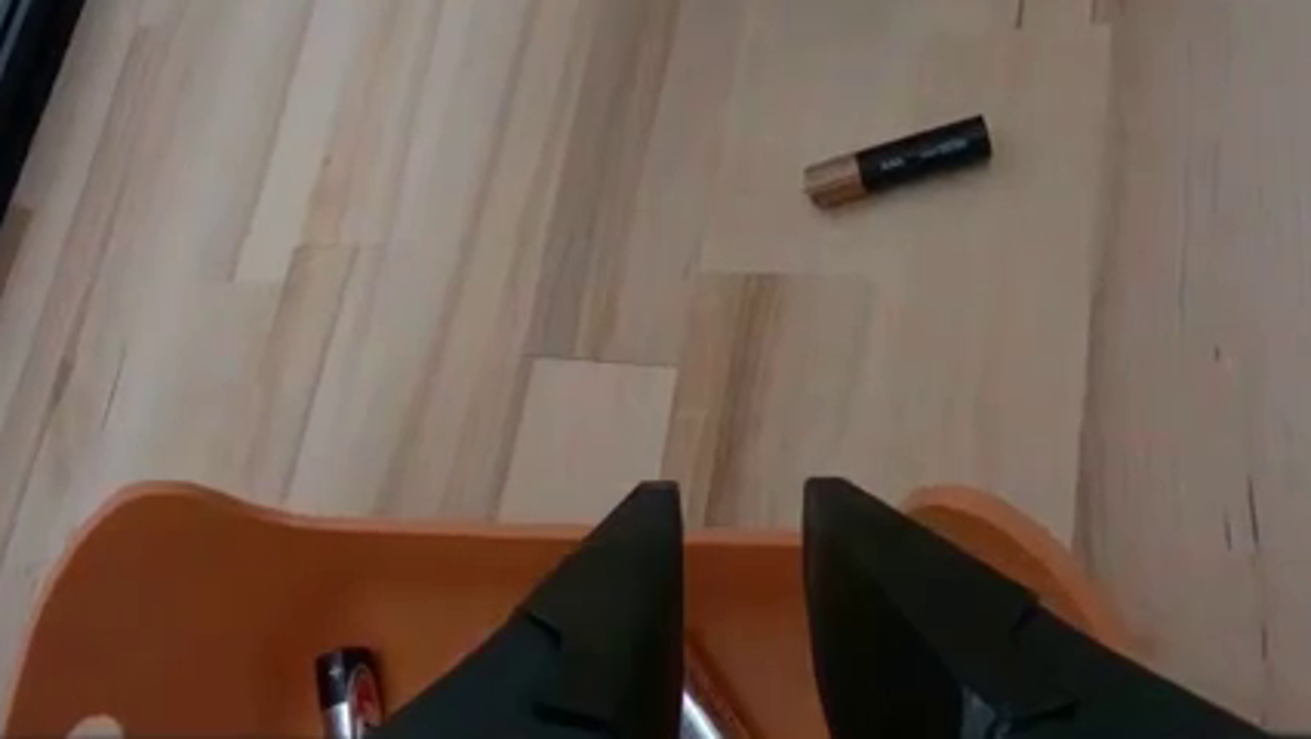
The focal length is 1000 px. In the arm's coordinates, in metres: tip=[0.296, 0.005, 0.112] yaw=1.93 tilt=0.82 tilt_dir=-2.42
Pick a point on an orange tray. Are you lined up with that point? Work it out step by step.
Orange tray: at (201, 595)
Where the gripper would land if lowered straight down: (885, 647)
Gap right in the picture ~ -0.141 m
Gap up in the picture ~ 0.012 m
Picture right, in the arm's axes = (cos(yaw), sin(yaw)) = (cos(1.93), sin(1.93)) = (-0.352, 0.936)
Picture up, in the arm's axes = (-sin(yaw), cos(yaw)) = (-0.936, -0.352)
Move = gap right * picture right + gap up * picture up = -0.141 * (-0.352, 0.936) + 0.012 * (-0.936, -0.352) = (0.038, -0.136) m
New position = tip + move = (0.296, 0.005) + (0.038, -0.136) = (0.334, -0.131) m
Distance to move = sqrt(0.038**2 + (-0.136)**2) = 0.141 m
Lined up (within 0.02 m)? 0.141 >= 0.02, so no
